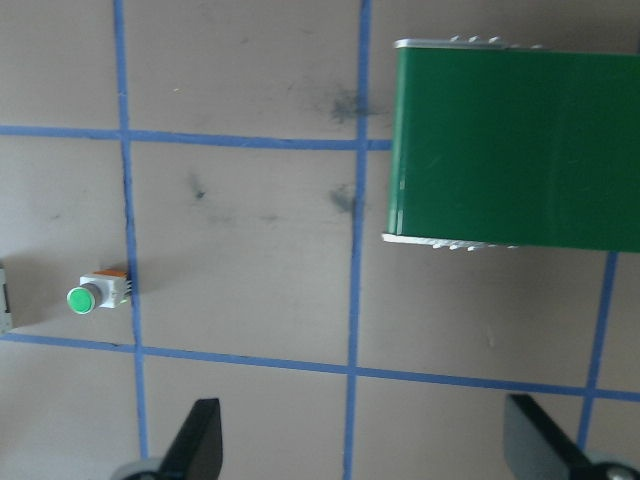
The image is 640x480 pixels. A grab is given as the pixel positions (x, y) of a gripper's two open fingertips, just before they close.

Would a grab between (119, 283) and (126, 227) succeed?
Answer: No

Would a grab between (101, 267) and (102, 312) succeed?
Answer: Yes

